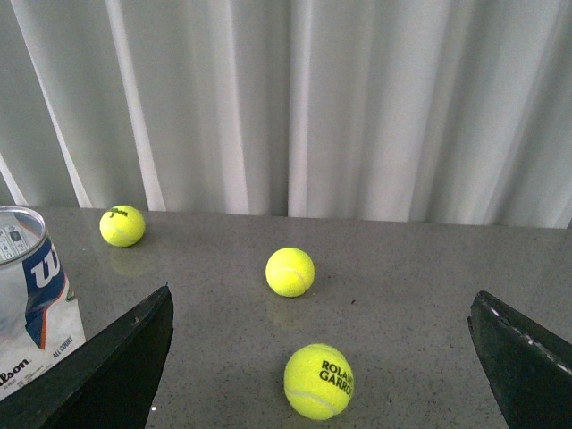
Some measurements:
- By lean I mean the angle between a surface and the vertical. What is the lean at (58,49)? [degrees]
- Roughly 6°
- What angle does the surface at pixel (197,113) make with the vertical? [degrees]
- Roughly 6°
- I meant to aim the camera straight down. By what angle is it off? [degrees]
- Roughly 61°
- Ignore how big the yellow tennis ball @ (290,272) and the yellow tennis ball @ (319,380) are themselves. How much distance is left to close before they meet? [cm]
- Roughly 12.7 centimetres
